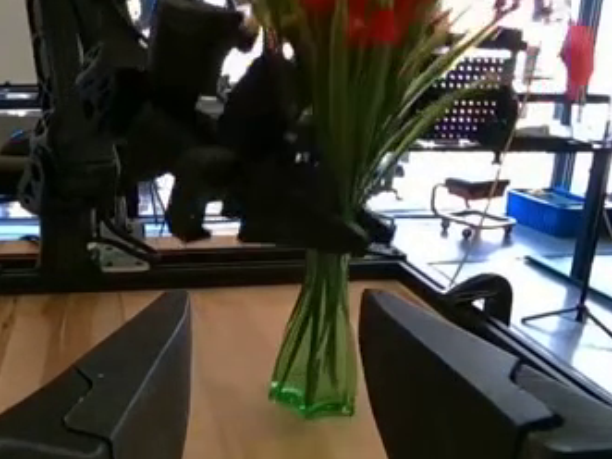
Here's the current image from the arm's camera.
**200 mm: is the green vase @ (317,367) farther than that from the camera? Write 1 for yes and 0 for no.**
1

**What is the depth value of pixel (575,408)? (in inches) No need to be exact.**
About 3 in.

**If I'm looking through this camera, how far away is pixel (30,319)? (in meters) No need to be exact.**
About 0.52 m.

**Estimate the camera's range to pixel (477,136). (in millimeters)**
About 2447 mm.

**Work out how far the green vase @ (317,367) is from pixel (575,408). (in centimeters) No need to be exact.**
About 35 cm.

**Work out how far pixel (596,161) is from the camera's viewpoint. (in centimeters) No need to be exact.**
About 286 cm.

